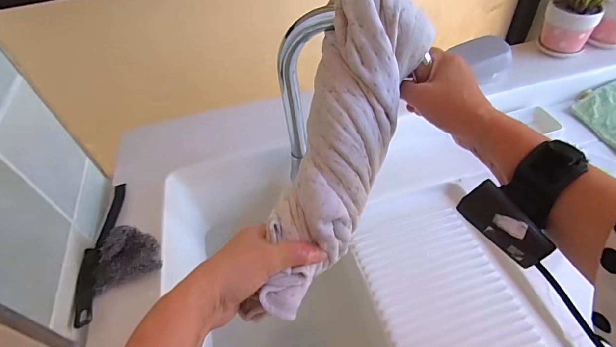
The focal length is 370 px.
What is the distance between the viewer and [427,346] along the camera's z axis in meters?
0.512

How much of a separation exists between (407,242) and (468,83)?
30.0 centimetres

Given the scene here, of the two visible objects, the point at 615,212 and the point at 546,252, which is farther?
the point at 546,252

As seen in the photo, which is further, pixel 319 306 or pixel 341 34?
pixel 319 306

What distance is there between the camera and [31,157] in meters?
0.454

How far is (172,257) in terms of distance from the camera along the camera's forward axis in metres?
0.532

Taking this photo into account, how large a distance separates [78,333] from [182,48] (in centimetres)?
57.0

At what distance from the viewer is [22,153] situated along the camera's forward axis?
17.36 inches

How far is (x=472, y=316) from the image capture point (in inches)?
19.85

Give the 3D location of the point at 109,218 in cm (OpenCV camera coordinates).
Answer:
(-28.6, 6.4, 55.7)

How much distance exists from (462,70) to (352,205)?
0.165 meters

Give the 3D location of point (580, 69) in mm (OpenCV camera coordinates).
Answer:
(572, -217, 719)

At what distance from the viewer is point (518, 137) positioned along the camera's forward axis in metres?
0.278

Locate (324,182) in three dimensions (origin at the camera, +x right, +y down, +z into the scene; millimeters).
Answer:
(17, 8, 331)

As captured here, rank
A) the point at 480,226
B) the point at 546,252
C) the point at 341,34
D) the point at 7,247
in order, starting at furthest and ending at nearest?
1. the point at 7,247
2. the point at 341,34
3. the point at 480,226
4. the point at 546,252

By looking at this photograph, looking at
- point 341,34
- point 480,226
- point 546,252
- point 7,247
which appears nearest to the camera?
point 546,252

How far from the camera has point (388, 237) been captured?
0.569m

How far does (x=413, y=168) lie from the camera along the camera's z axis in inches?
22.41

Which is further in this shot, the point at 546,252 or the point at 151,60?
the point at 151,60

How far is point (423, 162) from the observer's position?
56.2 centimetres

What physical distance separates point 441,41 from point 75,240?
0.843 meters

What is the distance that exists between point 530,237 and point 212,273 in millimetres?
247

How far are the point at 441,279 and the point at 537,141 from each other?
0.318 meters
